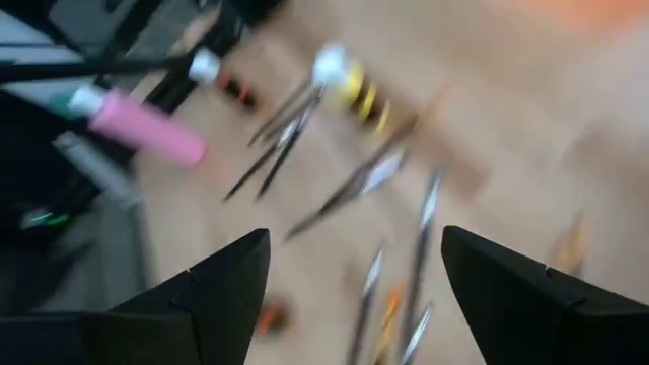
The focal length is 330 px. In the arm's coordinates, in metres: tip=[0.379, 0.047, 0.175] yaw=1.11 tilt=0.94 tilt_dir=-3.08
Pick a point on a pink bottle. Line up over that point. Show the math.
Pink bottle: pixel (127, 121)
Spot straight below the gripper: (483, 289)
Gap right in the image ≈ -0.340 m
Gap up in the image ≈ 0.199 m
Image right, in the arm's axes = (cos(yaw), sin(yaw)) = (cos(1.11), sin(1.11)) = (0.445, 0.896)
Image up, in the arm's axes = (-sin(yaw), cos(yaw)) = (-0.896, 0.445)
Move = gap right × image right + gap up × image up = -0.340 × (0.445, 0.896) + 0.199 × (-0.896, 0.445) = (-0.330, -0.216) m
Goal = tip + move = (0.379, 0.047) + (-0.330, -0.216) = (0.049, -0.169) m
Length of the move = √((-0.330)² + (-0.216)²) = 0.394 m
Lined up already (within 0.02 m)? 0.394 ≥ 0.02, so no
